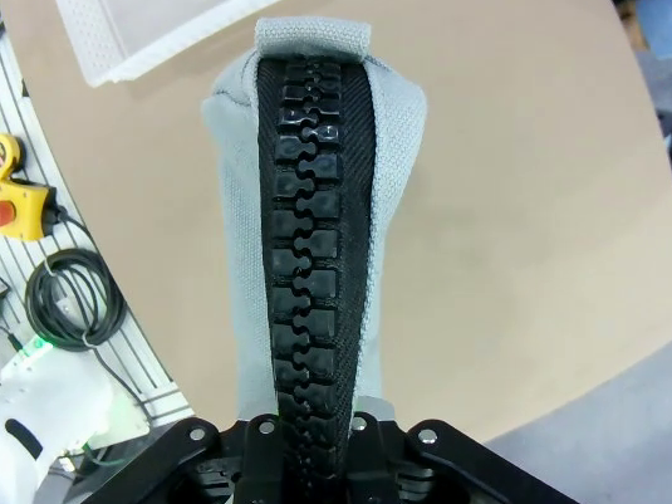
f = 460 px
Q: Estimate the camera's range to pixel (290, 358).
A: approx. 3.7 in
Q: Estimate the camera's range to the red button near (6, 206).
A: approx. 19.1 in
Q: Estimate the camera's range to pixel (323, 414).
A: approx. 3.8 in
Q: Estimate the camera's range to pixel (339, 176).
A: approx. 3.5 in
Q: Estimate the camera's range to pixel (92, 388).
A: approx. 22.4 in
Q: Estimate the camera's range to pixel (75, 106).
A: approx. 15.5 in
